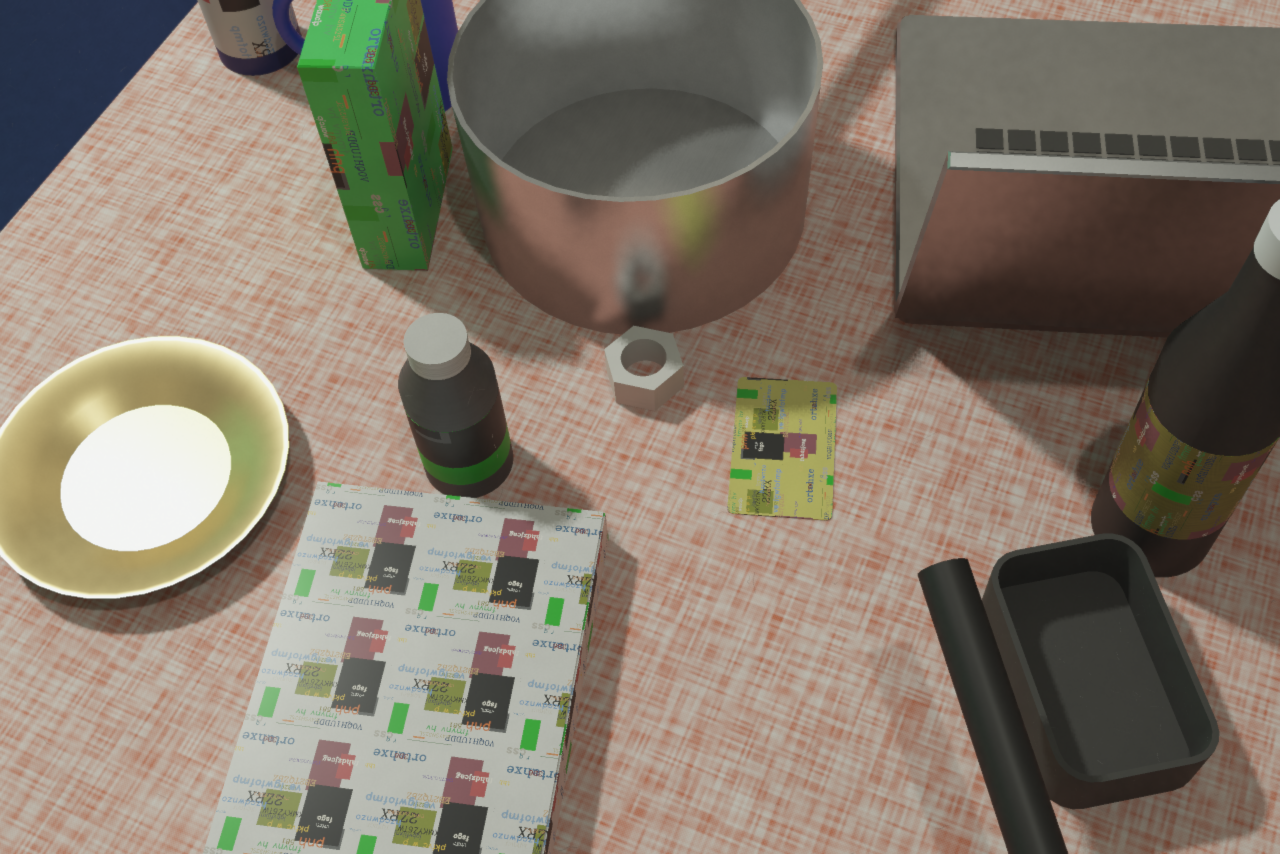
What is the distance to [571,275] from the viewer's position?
77.0 cm

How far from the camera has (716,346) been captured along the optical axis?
0.80 meters

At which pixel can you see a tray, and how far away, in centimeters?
(1098,671), 68.2 centimeters

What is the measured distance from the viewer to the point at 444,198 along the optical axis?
868 mm

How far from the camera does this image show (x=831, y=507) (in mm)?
739

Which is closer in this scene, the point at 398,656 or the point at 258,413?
the point at 398,656

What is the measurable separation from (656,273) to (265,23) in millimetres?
334

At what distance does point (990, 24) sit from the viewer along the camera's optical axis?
912mm

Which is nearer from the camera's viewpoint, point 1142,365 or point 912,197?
point 1142,365

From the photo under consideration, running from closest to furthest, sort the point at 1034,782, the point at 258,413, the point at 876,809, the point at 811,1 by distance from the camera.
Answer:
the point at 1034,782 → the point at 876,809 → the point at 258,413 → the point at 811,1

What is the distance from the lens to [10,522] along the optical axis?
0.74 m

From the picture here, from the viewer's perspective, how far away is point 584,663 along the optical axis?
2.272 feet

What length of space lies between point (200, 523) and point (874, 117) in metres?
0.47

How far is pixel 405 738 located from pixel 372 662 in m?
0.04

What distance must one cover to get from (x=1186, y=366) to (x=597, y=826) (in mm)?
329

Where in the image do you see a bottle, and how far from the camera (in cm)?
(454,408), 68.6 cm

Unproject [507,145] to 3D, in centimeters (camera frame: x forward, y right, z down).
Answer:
(87.7, -8.1, -17.3)

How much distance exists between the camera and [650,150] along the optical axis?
2.875 feet

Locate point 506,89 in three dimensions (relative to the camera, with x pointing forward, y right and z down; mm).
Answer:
(850, -79, -200)
